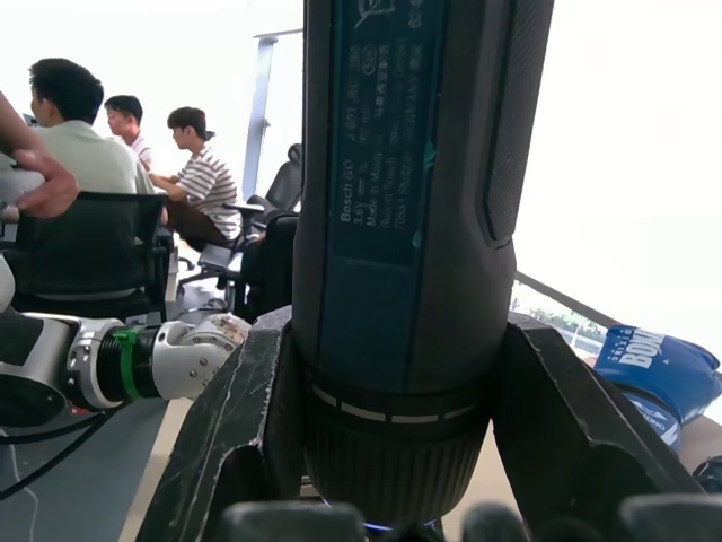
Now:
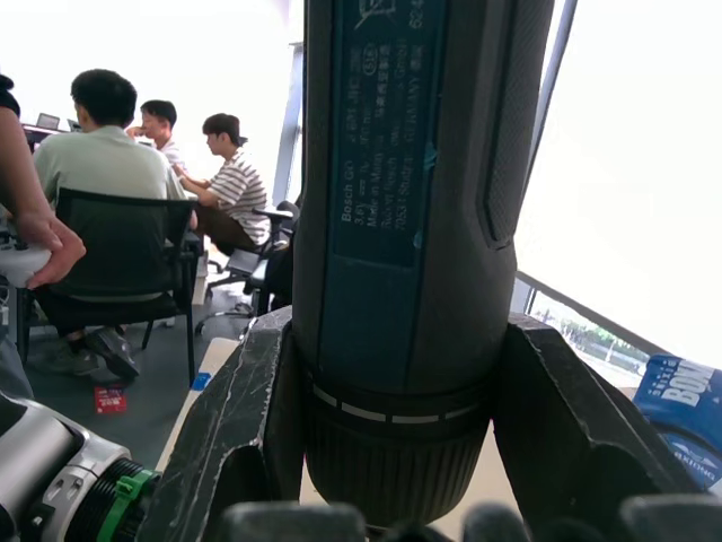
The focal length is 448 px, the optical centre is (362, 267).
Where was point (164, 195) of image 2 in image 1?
[133, 190]
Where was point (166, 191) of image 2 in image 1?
[135, 186]
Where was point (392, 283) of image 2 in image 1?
moved
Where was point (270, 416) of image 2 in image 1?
on the gripper
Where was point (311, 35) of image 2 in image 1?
on the gripper
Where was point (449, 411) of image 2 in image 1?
on the gripper
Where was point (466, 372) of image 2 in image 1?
on the gripper
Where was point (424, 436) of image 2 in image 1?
on the gripper
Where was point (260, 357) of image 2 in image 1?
on the gripper
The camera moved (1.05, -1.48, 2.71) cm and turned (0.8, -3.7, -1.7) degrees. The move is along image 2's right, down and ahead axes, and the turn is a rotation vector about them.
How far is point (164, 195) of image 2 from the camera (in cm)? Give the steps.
In image 1: (133, 190)
Lens distortion: small
Corrected for the turn = (133, 190) rotated by (-0.8, 3.7, 1.7) degrees = (171, 193)
Shift in x = 171 - 164 = 7 px, too small to triangulate
Depth ≈ 146.6 cm
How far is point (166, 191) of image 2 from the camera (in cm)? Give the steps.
In image 1: (135, 186)
Lens distortion: small
Corrected for the turn = (135, 186) rotated by (-0.8, 3.7, 1.7) degrees = (173, 189)
Shift in x = 173 - 166 = 7 px, too small to triangulate
Depth ≈ 149.8 cm
